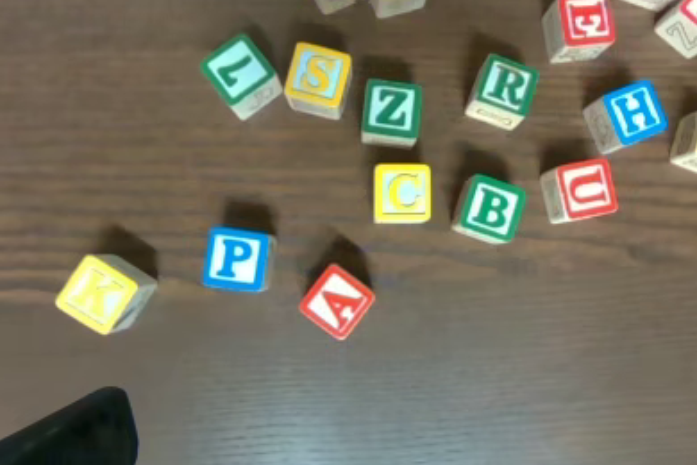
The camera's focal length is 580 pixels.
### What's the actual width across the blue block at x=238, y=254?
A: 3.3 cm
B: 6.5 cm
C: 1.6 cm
A: 3.3 cm

